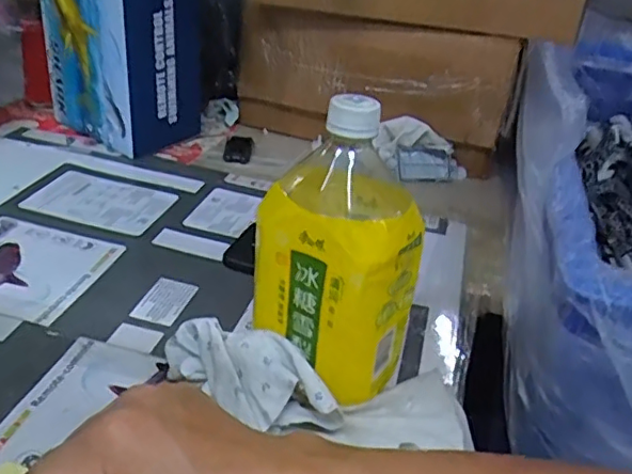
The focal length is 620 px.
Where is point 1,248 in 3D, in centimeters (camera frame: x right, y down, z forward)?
(-27.3, 1.0, 54.2)

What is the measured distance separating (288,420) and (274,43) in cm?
53.2

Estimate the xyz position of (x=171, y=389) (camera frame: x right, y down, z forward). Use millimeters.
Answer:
(-80, 84, 344)

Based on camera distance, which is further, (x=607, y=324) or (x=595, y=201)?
(x=595, y=201)

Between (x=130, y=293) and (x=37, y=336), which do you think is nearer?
(x=37, y=336)

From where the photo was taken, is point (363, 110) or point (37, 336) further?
point (37, 336)

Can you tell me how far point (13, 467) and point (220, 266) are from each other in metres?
0.238

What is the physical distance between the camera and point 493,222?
686 millimetres

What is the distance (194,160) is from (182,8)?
0.568 feet

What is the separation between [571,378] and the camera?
44.7 centimetres

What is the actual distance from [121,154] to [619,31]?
83.7 centimetres

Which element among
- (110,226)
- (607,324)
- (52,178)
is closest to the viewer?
(607,324)

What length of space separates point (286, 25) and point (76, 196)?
1.071 ft

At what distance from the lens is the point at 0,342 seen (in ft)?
1.472

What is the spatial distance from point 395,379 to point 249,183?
0.330 m

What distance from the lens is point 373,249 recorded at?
0.357m

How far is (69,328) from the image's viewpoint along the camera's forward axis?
1.537ft

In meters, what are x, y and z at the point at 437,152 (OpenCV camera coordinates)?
(0.148, -0.104, 0.764)

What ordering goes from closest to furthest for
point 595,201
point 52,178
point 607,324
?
point 607,324 → point 52,178 → point 595,201

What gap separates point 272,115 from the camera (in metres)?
0.829

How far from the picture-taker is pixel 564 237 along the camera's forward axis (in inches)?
18.27

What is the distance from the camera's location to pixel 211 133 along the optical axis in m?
0.819

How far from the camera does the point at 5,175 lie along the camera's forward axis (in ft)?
2.180
